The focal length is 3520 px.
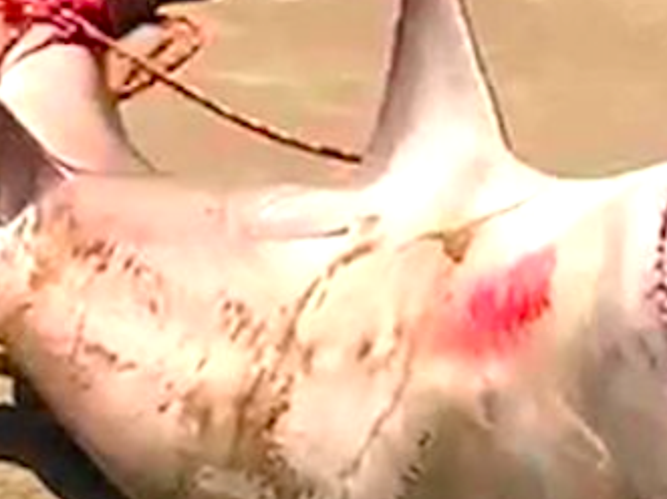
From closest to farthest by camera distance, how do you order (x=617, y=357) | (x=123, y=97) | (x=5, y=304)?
1. (x=617, y=357)
2. (x=5, y=304)
3. (x=123, y=97)

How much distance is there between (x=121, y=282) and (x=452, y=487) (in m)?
0.47

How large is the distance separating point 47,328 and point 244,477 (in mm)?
354

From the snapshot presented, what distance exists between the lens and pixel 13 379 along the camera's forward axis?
311 cm

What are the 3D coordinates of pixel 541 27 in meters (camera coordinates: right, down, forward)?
(0.26, -0.27, 4.34)

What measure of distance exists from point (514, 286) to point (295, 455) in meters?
0.24

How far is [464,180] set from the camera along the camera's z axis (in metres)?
2.72

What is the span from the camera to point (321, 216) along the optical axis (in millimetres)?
2779

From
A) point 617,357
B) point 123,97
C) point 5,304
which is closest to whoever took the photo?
point 617,357

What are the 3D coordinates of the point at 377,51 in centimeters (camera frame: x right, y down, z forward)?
(5, -24, 421)

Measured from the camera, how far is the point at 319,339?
2.66 m

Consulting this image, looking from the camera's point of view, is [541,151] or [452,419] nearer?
[452,419]

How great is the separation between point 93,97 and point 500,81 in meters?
0.85

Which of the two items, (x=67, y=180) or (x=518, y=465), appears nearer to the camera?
(x=518, y=465)

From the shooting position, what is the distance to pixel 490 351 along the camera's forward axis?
250 cm

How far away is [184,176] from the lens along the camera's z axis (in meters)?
3.56

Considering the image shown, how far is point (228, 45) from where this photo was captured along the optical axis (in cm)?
427

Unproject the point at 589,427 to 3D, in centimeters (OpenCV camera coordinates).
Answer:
(17, 12, 240)

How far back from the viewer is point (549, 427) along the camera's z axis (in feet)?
8.00

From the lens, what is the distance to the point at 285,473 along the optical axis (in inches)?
103

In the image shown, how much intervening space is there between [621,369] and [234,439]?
42 centimetres

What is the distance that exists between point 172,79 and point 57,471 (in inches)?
25.9

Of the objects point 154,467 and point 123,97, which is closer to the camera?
point 154,467
